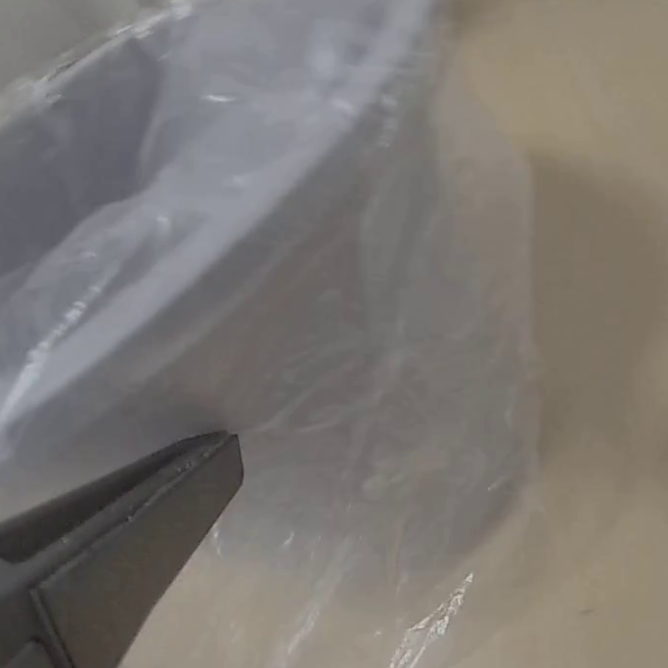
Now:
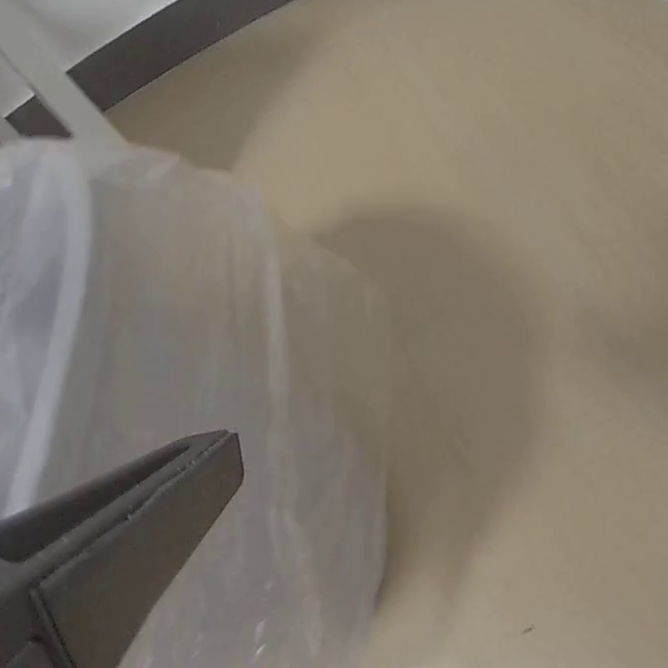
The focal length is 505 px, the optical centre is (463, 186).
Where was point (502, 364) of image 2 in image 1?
[621, 342]
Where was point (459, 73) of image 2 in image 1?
[621, 68]
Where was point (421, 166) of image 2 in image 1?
[571, 143]
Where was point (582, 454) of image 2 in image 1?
out of view
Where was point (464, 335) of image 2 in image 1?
[587, 306]
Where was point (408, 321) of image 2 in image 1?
[533, 280]
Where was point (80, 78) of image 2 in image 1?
out of view
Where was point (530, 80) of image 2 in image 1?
out of view
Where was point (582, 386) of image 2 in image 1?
out of view
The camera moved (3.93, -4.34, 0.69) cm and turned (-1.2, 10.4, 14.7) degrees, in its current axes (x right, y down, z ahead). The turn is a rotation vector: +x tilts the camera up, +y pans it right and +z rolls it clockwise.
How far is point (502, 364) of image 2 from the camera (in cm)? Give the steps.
In image 1: (621, 342)
Lens distortion: too large to triangulate
Depth ~ 31.1 cm
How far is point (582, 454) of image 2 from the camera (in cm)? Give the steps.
In image 1: out of view, so can't triangulate
Depth ~ 26.2 cm
